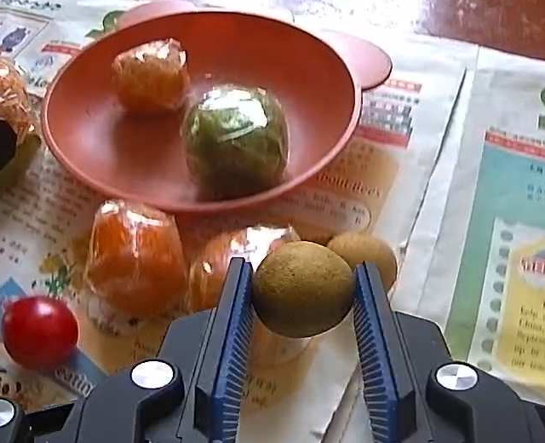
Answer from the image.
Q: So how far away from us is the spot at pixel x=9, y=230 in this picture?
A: 228 mm.
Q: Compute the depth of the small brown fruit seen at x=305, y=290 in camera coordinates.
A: 115 mm.
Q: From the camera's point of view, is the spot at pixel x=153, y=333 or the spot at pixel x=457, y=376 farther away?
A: The spot at pixel x=153, y=333.
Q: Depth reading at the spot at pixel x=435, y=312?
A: 187 mm.
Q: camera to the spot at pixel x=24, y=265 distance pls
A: 216 mm.
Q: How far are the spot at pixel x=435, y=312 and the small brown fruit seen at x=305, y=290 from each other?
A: 91 mm.
